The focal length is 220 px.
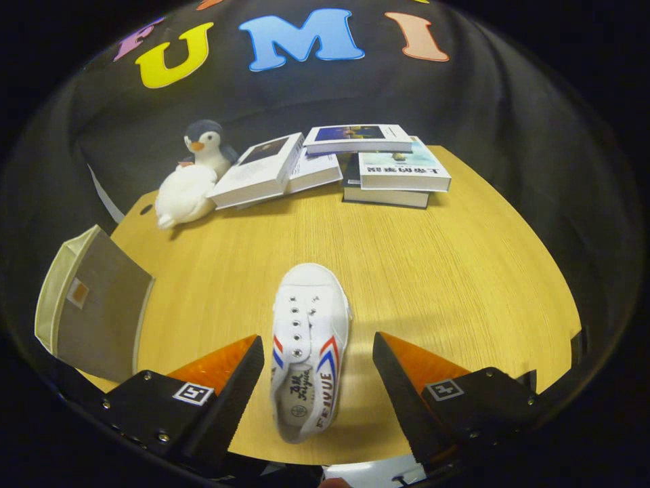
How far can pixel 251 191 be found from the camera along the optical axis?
1.260 feet

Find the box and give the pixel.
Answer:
(94,308)

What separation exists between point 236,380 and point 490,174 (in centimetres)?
88.2

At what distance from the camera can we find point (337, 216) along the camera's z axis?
386 millimetres

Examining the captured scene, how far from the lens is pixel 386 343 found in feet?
0.41

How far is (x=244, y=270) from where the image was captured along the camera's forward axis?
0.33 m

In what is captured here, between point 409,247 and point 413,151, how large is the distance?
0.26m

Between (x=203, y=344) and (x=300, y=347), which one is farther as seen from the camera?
(x=203, y=344)

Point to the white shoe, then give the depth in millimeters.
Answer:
(309, 350), 186 millimeters

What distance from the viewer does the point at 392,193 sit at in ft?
1.24

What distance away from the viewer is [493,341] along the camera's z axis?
0.19 metres

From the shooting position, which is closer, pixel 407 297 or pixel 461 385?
pixel 461 385

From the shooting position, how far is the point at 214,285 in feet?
1.06

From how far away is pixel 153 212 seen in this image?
554 mm

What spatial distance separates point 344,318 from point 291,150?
415 mm

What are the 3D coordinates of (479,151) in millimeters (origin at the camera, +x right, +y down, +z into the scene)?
(530, -368, 560)

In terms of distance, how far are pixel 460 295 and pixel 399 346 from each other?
179 millimetres

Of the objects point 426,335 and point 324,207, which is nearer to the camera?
point 426,335

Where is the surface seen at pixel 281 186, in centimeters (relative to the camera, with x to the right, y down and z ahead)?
(-7.7, -11.8, 38.0)
